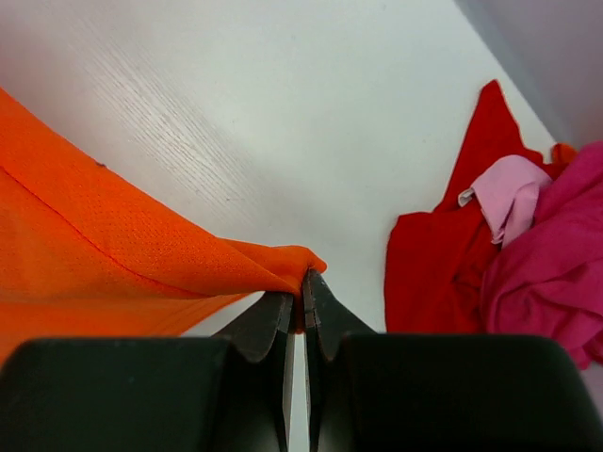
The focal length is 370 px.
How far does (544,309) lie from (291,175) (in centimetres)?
31.6

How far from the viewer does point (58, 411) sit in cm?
3.0

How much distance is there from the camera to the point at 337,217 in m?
0.46

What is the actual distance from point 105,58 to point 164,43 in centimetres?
6.5

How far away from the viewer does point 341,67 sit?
46.1 centimetres

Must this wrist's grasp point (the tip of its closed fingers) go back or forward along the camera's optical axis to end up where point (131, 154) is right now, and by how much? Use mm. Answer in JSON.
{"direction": "forward", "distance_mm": 254}

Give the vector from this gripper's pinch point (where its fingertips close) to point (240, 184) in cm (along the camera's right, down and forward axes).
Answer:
(-6.7, -6.7, 28.2)

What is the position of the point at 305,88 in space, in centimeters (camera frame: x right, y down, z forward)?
(0.9, -16.4, 45.0)

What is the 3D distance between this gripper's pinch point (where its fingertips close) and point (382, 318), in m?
0.36

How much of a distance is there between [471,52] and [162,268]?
1.752 feet

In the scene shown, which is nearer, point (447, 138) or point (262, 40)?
point (262, 40)

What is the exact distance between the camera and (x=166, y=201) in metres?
0.41

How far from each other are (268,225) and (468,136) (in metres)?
0.30

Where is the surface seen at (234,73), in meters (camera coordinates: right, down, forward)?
(-0.074, -0.175, 0.430)

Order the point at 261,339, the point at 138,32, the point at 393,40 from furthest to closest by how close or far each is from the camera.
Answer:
the point at 393,40, the point at 138,32, the point at 261,339

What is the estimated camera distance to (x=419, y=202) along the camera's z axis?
0.49 m

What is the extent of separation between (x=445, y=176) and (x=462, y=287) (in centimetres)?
14.8

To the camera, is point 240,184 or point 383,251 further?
point 383,251

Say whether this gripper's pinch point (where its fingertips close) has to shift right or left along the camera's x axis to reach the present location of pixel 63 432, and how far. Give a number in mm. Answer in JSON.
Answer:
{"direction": "left", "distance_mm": 19}

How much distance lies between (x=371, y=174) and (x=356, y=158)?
2.8 cm

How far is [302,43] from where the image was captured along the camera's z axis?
449mm

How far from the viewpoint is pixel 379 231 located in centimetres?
47.2

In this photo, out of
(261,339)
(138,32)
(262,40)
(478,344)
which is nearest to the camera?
(478,344)

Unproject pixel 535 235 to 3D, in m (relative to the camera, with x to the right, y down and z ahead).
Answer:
(0.271, 0.013, 0.420)

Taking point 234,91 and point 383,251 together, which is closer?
point 234,91

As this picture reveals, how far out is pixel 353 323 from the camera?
87 mm

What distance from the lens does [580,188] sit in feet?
1.40
